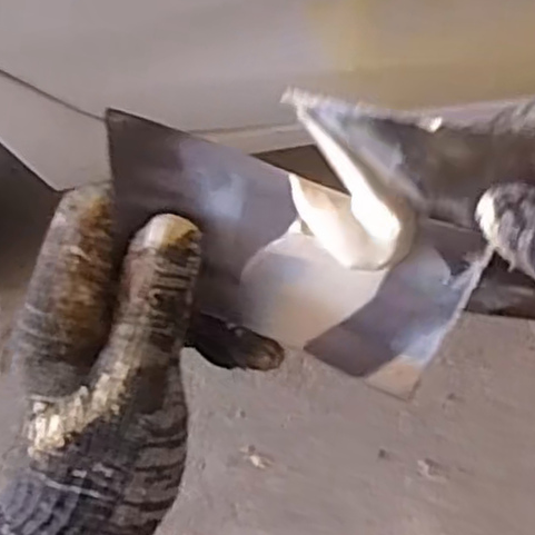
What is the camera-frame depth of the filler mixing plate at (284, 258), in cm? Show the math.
Opposite edges: (106, 129), (476, 287)
Actual span across the view ≈ 13.8 cm
Span in pixels = √((476 − 106)² + (287 − 129)²) = 402 px
Focal length ≈ 800 px
Distance from the camera = focal length × actual span ÷ span in pixels = 800 × 13.8 ÷ 402 = 27.5 cm
